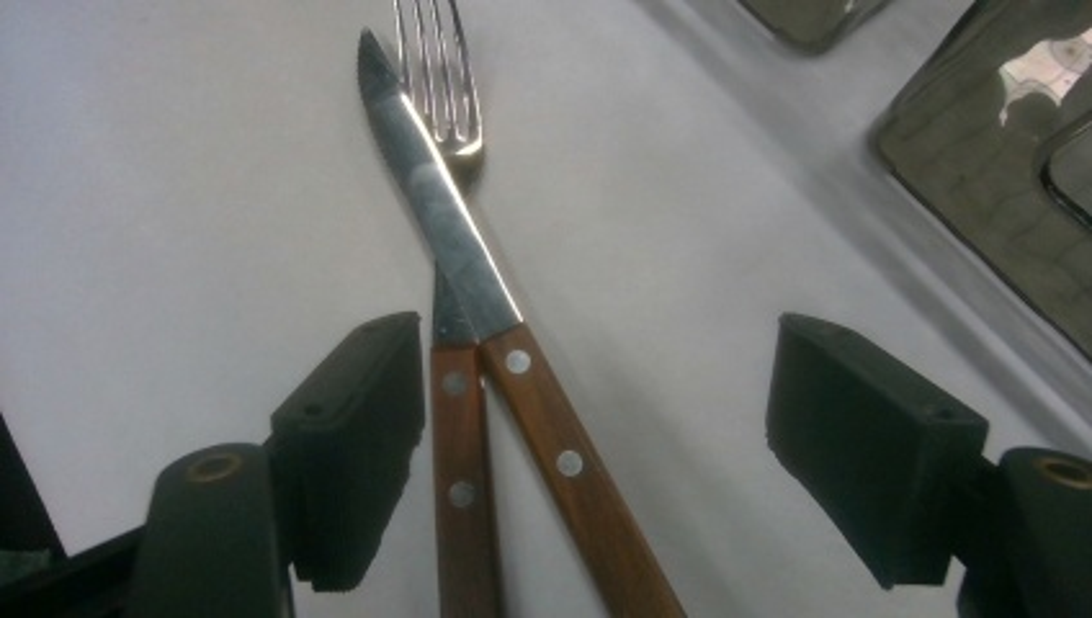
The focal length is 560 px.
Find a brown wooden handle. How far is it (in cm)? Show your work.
Pixel: (634, 588)
Edge pixels: (553, 493), (603, 468)
Apparent size = √((603 − 553)² + (493 − 468)²) = 56 px
Real size ≈ 1.3 cm
Depth = focal length × real size ÷ apparent size = 560 × 1.3 ÷ 56 = 13.0 cm
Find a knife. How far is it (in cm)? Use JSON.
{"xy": [616, 552], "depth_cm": 12.8}
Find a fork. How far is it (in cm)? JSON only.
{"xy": [433, 57], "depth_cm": 17.9}
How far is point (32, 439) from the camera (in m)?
0.151
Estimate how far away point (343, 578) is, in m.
0.069
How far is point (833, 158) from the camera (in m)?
0.165
